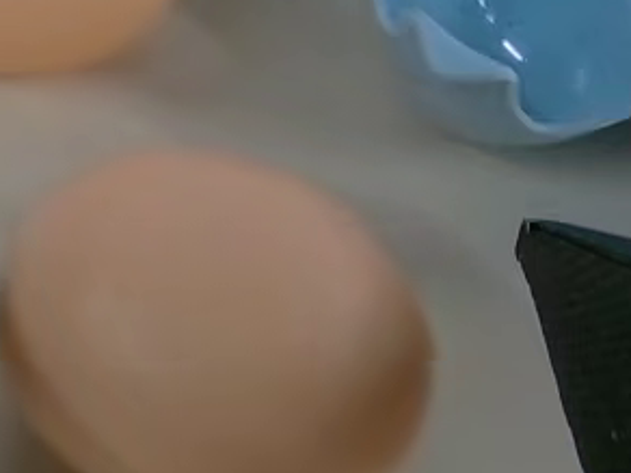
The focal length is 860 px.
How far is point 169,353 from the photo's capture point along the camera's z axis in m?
0.08

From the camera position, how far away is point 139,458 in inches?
3.19

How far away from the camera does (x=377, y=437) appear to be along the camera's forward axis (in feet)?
0.29

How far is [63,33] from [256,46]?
0.03 meters

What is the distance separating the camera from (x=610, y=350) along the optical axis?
0.292 feet

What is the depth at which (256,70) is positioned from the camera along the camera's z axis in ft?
0.45

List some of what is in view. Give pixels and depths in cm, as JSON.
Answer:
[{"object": "loose egg", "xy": [212, 329], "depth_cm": 8.1}]

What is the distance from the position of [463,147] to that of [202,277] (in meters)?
0.07

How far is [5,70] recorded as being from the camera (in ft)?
0.41

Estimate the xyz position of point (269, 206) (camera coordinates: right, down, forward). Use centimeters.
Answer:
(-0.5, -0.3, 9.4)

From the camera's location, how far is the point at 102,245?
0.276ft

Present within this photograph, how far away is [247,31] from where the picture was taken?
0.468ft

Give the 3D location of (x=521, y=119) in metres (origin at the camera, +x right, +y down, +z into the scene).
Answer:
(0.031, -0.018, 0.135)

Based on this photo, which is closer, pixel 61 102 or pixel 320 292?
pixel 320 292

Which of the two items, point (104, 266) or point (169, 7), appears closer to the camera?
point (104, 266)

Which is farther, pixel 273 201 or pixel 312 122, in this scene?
pixel 312 122

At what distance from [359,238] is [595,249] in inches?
0.94
